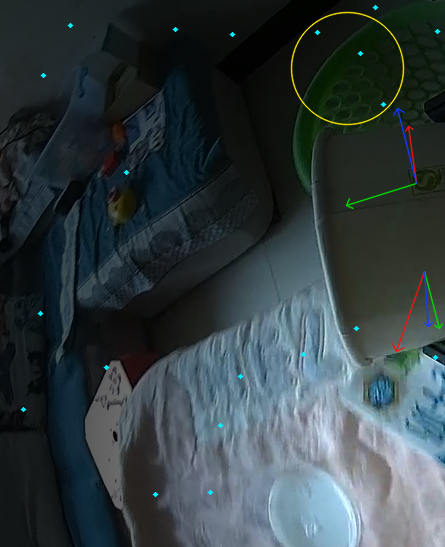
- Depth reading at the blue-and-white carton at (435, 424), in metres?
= 0.179
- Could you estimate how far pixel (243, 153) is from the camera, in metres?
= 1.234
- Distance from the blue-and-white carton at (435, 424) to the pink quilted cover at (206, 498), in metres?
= 0.247
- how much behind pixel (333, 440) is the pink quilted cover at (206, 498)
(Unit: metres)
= 0.081
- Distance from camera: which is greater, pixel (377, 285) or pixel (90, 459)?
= pixel (90, 459)
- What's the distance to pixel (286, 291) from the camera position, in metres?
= 1.179
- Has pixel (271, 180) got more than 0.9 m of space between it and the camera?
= Yes
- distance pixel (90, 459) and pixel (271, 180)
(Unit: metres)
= 1.093
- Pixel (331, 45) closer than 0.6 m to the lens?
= No
